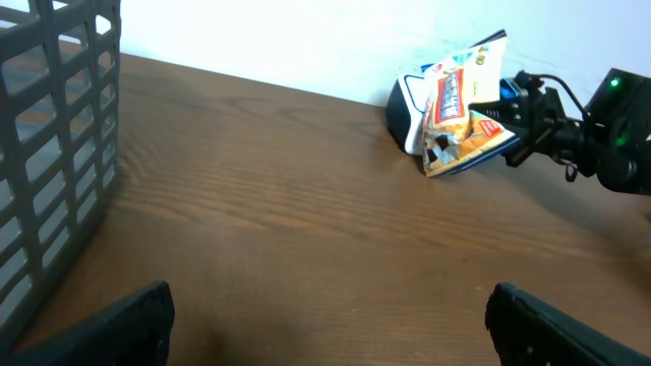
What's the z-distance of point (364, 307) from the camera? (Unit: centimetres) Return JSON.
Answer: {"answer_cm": 28.2}
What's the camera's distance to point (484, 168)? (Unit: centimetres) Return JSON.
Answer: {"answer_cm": 54.9}
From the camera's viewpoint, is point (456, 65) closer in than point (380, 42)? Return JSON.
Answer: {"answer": true}
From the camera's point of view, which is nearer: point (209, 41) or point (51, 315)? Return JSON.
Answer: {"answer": "point (51, 315)"}
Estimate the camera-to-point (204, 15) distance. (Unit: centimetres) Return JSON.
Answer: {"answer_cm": 50.2}
